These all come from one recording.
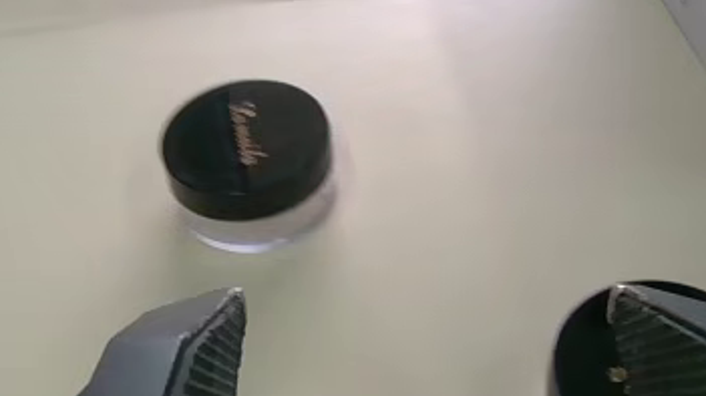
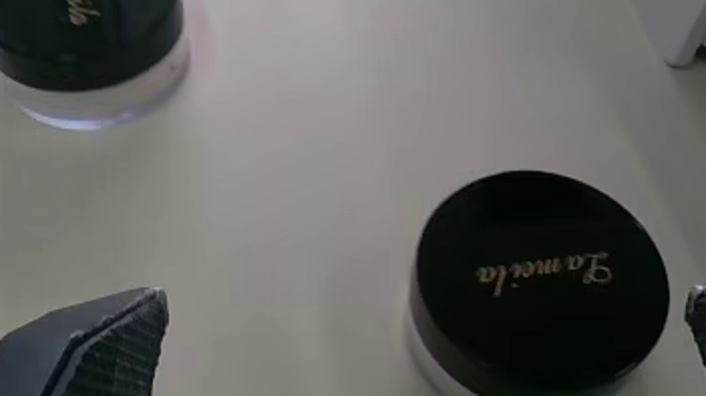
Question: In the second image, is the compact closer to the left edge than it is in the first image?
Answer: No.

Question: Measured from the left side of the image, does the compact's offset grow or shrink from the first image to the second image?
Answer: Grow.

